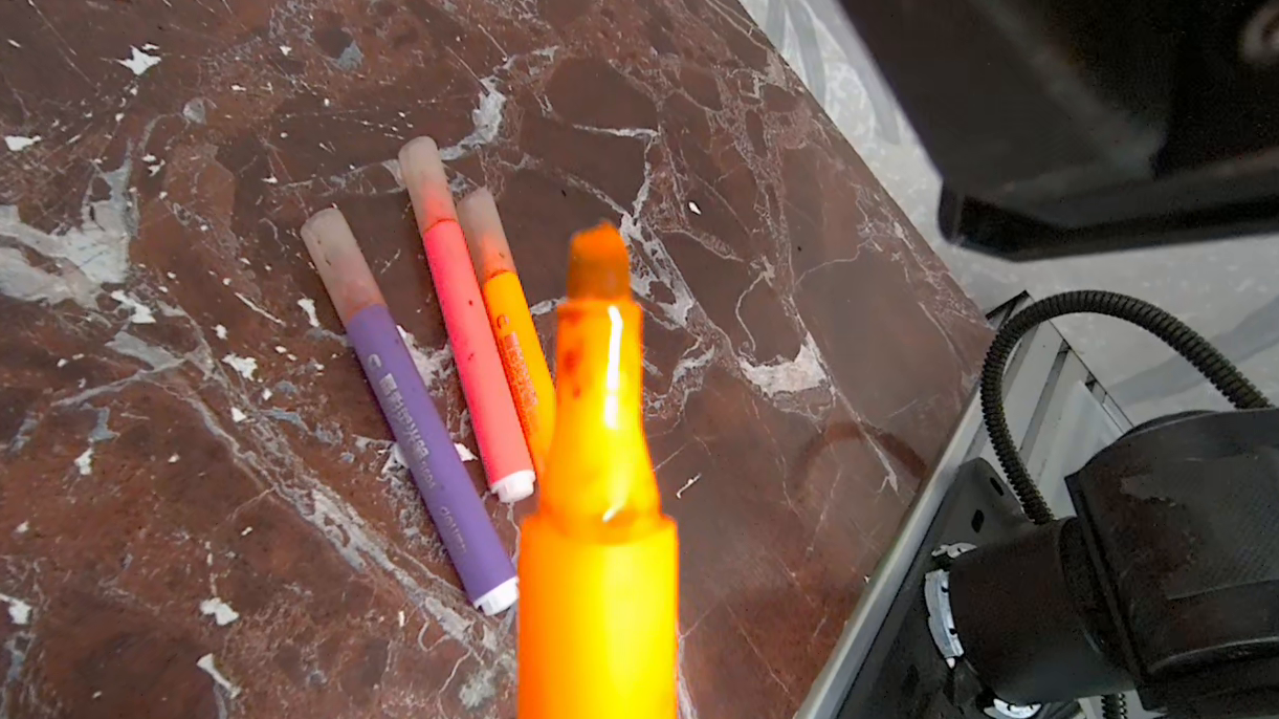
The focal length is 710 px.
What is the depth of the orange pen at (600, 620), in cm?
6.3
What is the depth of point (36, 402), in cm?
18.1
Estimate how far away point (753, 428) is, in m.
0.32
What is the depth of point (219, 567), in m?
0.19
